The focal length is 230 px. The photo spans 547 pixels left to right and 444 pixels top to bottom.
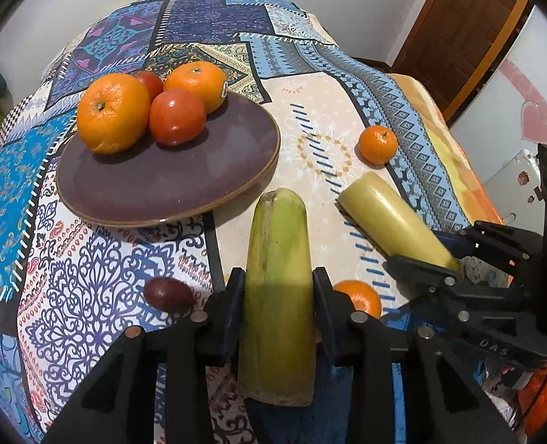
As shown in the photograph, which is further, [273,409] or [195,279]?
[195,279]

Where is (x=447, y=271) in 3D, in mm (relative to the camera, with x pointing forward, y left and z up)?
(107, -106, -32)

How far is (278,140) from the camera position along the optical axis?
0.168 m

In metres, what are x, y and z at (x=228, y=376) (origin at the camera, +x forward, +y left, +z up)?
(0.094, 0.024, -0.078)

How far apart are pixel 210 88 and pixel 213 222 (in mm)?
124

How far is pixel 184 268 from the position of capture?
122 mm

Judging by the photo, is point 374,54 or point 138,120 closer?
point 138,120

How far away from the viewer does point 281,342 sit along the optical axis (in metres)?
0.080

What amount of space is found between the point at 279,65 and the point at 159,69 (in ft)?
0.571

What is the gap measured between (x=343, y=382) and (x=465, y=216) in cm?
21.4

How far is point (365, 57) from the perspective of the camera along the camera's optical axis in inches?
59.75

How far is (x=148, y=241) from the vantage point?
0.123 m

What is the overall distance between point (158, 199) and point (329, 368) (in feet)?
0.484

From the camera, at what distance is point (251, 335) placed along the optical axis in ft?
0.276

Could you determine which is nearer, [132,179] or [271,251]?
[271,251]

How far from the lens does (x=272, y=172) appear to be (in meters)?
0.168

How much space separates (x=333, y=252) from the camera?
0.478 feet

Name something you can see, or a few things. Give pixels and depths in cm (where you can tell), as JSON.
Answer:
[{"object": "purple plate", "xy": [191, 178], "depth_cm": 15.0}, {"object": "small mandarin", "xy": [377, 143], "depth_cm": 17.6}, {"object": "dark plum-like fruit", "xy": [167, 294], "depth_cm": 10.1}, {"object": "brown door", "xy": [460, 35]}]
